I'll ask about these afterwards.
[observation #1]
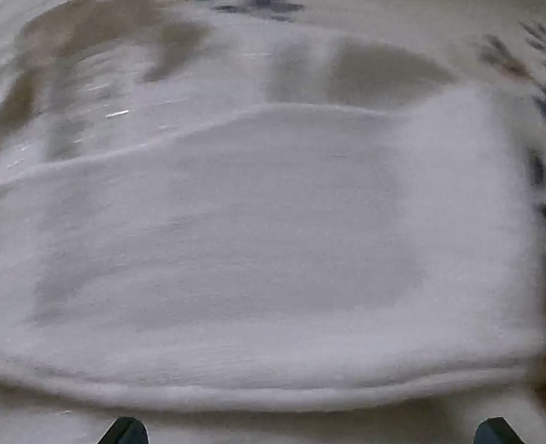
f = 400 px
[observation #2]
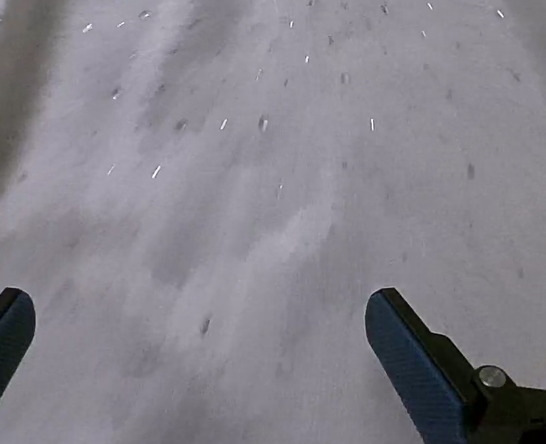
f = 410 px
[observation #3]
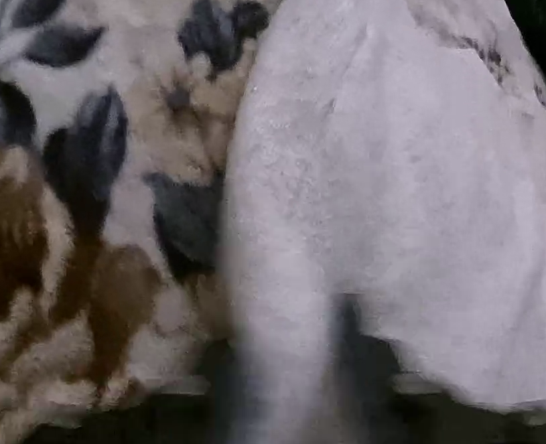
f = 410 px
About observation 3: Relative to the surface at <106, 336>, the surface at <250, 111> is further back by 2.4 cm.
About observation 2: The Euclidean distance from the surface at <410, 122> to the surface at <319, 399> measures 10.5 cm.
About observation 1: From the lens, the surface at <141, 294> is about 16.8 cm away.
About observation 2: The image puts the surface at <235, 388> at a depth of 13.8 cm.
